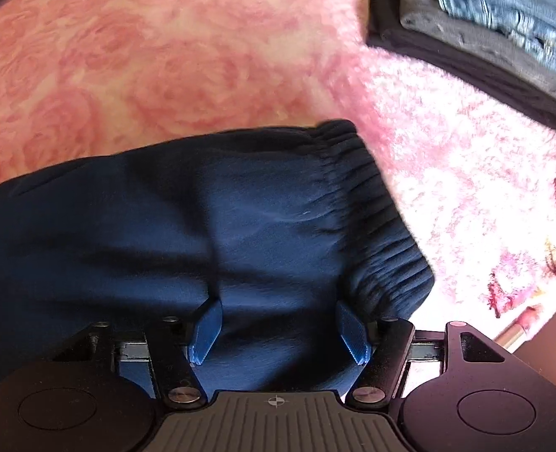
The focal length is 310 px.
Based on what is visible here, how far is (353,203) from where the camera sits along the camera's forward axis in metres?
0.160

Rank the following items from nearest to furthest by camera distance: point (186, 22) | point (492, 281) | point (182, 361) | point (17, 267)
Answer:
point (182, 361)
point (17, 267)
point (492, 281)
point (186, 22)

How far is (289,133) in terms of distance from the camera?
0.552ft

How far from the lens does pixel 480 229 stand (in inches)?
8.48

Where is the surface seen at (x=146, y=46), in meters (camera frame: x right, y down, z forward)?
(-0.127, -0.176, 0.246)

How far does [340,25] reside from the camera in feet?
0.852

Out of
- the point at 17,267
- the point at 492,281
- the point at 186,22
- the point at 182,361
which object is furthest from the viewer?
the point at 186,22

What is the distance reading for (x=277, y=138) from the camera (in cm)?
16.7

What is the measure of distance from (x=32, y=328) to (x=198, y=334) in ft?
0.439

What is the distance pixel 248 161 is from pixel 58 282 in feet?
0.437

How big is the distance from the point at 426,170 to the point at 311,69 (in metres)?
0.127

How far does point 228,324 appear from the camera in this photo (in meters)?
0.146

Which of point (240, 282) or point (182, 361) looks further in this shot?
point (240, 282)

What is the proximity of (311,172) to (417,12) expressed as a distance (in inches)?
8.06

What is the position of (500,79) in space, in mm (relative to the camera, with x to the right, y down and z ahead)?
(228, -150, 229)

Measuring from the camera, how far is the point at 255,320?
14.8 cm

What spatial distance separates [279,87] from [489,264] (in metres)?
0.224

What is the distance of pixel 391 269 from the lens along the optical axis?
14.9 centimetres

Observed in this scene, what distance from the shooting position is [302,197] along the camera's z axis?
158mm

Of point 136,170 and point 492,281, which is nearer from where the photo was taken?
point 136,170

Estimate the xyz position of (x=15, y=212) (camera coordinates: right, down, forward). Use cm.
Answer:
(-17.3, -0.9, 15.0)

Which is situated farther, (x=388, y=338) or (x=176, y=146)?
(x=176, y=146)

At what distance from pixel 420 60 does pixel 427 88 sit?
0.116 feet
